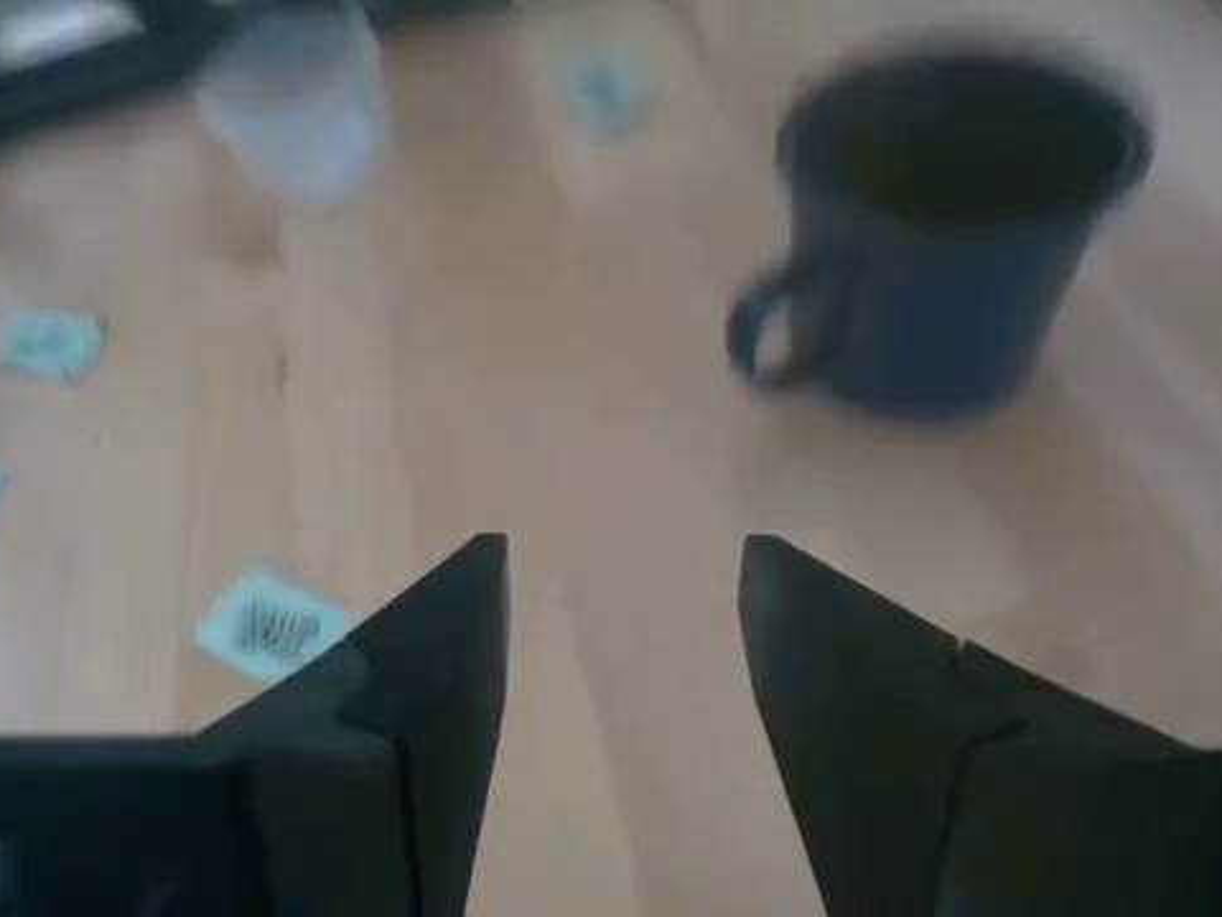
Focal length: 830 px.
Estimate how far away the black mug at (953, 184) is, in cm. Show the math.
True size ≈ 12.1 cm
Edge pixels: (891, 411), (990, 52)
Size in the image = √((990 − 891)² + (411 − 52)²) = 372 px
Depth = focal length × true size ÷ size in the image = 830 × 12.1 ÷ 372 = 27.0 cm
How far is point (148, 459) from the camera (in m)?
0.355
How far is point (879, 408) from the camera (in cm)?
29.2
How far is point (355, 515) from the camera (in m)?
0.316
